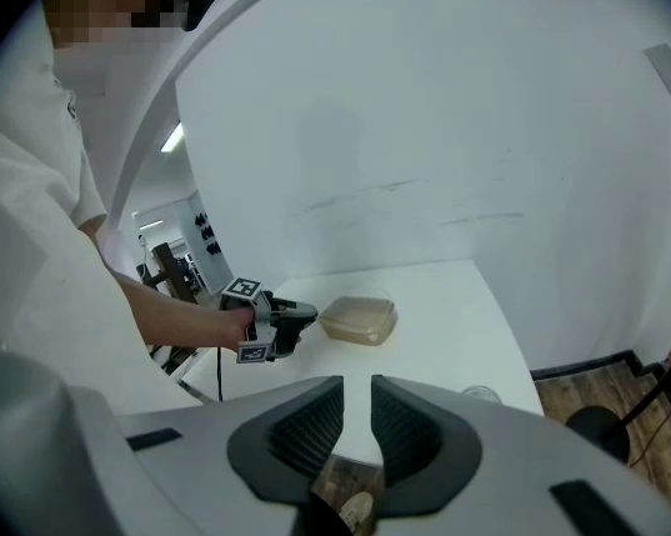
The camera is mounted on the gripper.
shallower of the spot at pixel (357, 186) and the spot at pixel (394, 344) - the spot at pixel (394, 344)
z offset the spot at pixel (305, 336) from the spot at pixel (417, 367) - 0.177m
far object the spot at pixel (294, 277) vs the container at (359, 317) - the spot at pixel (294, 277)
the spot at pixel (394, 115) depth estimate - 0.477m
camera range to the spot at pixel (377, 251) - 0.681m
